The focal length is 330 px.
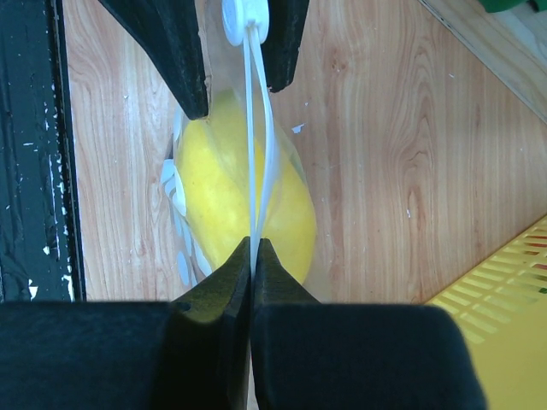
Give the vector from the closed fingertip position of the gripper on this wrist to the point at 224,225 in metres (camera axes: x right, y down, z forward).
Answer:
(-0.016, -0.009, 0.010)

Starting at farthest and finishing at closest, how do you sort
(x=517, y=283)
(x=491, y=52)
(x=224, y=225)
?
(x=491, y=52)
(x=517, y=283)
(x=224, y=225)

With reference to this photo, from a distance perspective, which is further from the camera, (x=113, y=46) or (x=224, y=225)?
(x=113, y=46)

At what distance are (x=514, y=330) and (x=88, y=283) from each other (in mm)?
387

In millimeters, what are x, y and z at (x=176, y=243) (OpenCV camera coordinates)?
(-98, 42, 343)

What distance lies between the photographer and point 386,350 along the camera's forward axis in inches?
1.21

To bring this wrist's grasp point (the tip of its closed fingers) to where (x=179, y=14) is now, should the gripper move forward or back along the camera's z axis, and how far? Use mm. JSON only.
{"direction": "back", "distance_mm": 61}

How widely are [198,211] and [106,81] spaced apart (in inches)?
9.39

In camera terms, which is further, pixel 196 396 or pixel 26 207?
pixel 26 207

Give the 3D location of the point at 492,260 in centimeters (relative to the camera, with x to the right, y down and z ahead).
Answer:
(24.9, 6.5, 37.0)

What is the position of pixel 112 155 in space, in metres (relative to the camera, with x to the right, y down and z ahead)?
(-0.158, -0.048, 0.329)

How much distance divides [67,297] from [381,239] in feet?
1.11

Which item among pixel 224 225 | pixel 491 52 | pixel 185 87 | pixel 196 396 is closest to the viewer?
pixel 196 396

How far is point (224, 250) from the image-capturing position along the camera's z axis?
0.16 m

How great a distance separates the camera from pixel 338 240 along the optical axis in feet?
1.21

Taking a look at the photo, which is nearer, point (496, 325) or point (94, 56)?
point (496, 325)

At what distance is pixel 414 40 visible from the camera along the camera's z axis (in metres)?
0.37

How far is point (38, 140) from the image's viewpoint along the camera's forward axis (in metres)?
0.32

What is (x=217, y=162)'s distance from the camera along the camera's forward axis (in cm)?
16.2

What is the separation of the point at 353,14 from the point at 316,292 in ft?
1.00

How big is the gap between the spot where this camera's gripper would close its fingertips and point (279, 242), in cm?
1.6

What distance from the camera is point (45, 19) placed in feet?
1.03

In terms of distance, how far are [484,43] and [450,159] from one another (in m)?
0.13

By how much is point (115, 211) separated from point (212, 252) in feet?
0.69

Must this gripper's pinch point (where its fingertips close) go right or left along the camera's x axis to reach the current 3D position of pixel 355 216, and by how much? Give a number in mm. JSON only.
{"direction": "right", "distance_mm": 100}

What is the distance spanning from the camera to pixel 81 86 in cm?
32.1

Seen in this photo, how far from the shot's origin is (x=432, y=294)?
389 millimetres
